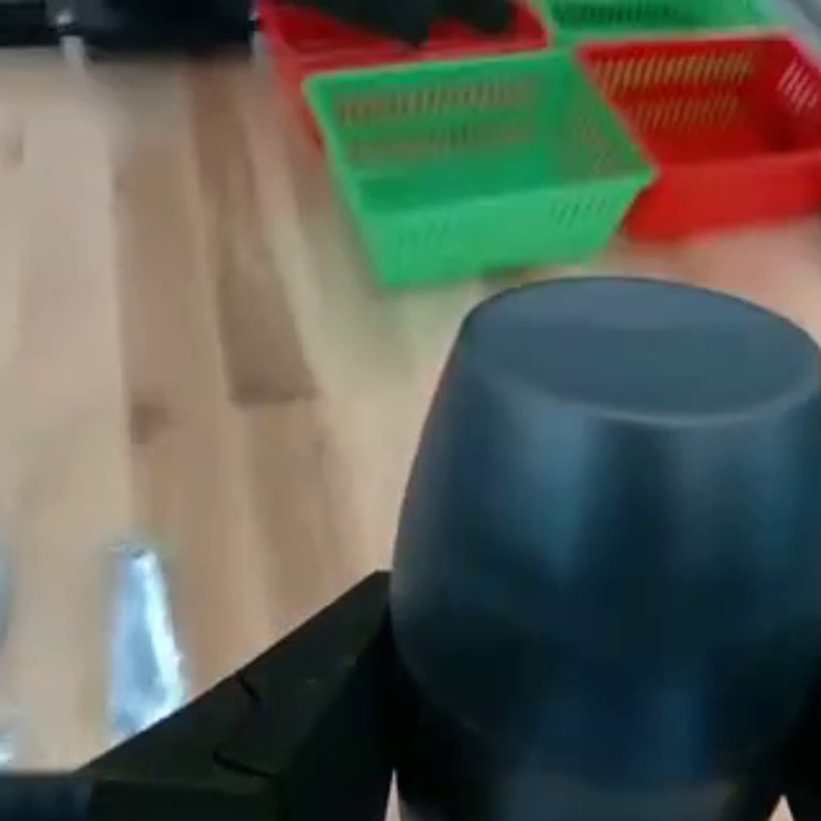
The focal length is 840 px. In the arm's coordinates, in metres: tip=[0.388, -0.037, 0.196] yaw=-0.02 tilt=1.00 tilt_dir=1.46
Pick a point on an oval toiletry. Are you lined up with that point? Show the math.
Oval toiletry: at (609, 578)
Spot straight below the gripper: (580, 607)
Offset right in the picture ≈ -0.008 m, ignoring height (the point only appears right of the landing spot because of the viewpoint)
Offset up in the picture ≈ -0.017 m, ignoring height (the point only appears above the landing spot because of the viewpoint)
Picture right, in the arm's axes = (cos(yaw), sin(yaw)) = (cos(-0.02), sin(-0.02)) = (1.000, -0.020)
Picture up, in the arm's axes = (-sin(yaw), cos(yaw)) = (0.020, 1.000)
Move = offset right · picture right + offset up · picture up = -0.008 · (1.000, -0.020) + (-0.017) · (0.020, 1.000) = (-0.008, -0.017) m
Goal = tip + move = (0.388, -0.037) + (-0.008, -0.017) = (0.380, -0.054) m
Length of the move = √((-0.008)² + (-0.017)²) = 0.019 m
Lined up (within 0.02 m)? 0.019 < 0.02, so yes
